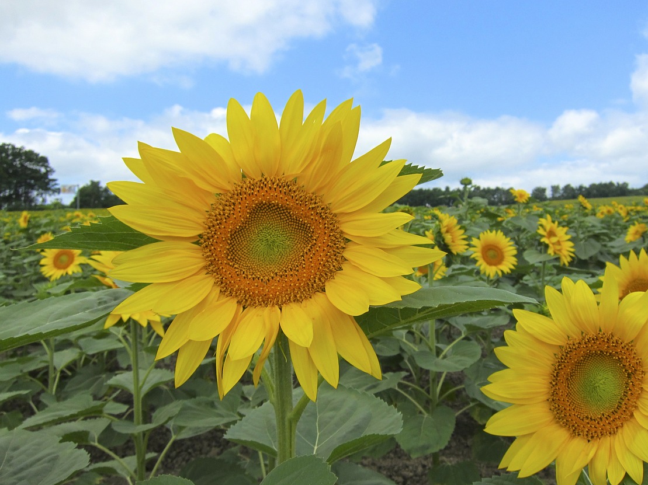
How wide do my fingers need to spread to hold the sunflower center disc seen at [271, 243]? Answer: Roughly 8.1 centimeters
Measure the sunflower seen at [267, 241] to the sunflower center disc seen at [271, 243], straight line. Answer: Roughly 0.2 centimeters
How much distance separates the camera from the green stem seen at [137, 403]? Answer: Roughly 76.5 centimeters
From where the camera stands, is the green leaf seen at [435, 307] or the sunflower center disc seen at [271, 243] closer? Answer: The green leaf
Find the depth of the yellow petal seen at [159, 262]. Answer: Roughly 36.5 centimeters
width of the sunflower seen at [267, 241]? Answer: Roughly 18.4 centimeters
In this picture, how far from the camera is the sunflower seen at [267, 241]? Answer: Roughly 39.8 centimeters
